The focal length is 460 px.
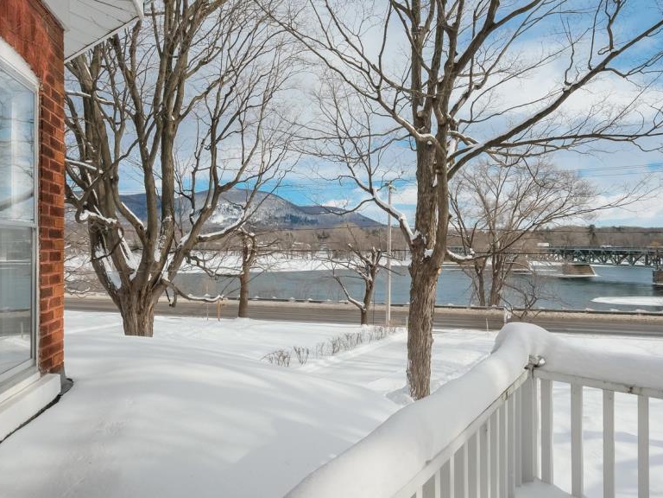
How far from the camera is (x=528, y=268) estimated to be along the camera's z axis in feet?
63.5

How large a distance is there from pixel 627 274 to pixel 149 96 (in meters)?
48.7

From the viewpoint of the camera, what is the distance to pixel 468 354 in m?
13.0

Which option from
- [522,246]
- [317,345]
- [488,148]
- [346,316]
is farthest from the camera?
[346,316]

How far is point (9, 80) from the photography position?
254 cm

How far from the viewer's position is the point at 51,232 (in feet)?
9.91

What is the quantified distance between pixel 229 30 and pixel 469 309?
21.4 metres

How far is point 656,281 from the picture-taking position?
28.4 m

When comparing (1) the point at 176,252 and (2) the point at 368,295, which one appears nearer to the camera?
(1) the point at 176,252

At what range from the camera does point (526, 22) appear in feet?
21.6

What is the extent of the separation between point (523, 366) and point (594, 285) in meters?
44.3

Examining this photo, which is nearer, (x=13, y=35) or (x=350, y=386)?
(x=13, y=35)

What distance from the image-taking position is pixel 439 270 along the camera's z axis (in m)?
6.85

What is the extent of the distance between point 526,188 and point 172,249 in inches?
553

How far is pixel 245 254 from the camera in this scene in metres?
20.1

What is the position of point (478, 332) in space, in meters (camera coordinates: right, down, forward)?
(5.59, 3.18, 17.66)

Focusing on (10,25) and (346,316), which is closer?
(10,25)

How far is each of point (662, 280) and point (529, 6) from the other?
26.5 metres

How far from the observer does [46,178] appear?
298 centimetres

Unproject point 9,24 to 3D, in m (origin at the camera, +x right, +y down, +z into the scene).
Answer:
(-1.80, -1.25, 2.52)

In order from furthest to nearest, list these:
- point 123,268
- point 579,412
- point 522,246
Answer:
point 522,246 → point 123,268 → point 579,412

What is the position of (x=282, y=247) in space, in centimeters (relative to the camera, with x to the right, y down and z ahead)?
(-233, -6, 2179)

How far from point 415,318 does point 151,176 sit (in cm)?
469
